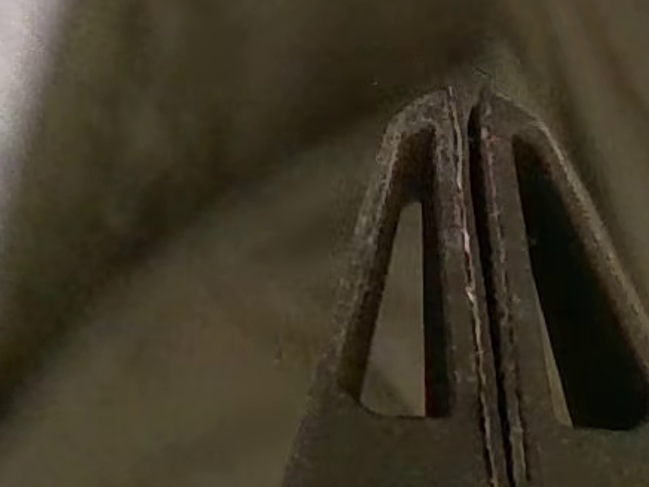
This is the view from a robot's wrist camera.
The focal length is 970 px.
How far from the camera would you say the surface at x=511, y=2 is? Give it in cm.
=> 20.9 centimeters
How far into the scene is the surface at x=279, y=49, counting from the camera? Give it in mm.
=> 199 millimeters
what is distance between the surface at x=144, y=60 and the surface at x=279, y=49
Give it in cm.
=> 2.7 centimeters
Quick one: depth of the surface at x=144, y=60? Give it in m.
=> 0.194 meters
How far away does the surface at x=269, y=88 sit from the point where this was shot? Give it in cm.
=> 20.1 centimeters
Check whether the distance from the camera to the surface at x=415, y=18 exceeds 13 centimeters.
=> yes
